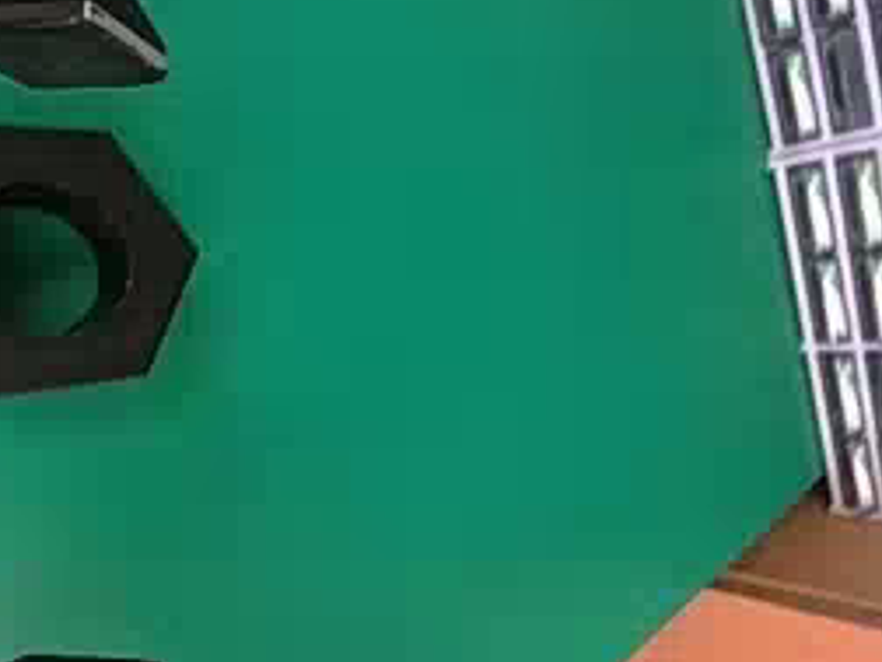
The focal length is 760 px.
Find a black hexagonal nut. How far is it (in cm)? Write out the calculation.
Location: (64, 173)
Opposite edges: (49, 131), (49, 387)
Span in pixels = 387 - 131 = 256 px
True span ~ 8.6 cm
Depth = focal length * true span / span in pixels = 760 * 8.6 / 256 = 25.5 cm
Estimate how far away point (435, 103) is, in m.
0.413
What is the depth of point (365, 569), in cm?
37.9
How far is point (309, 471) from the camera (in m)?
0.359
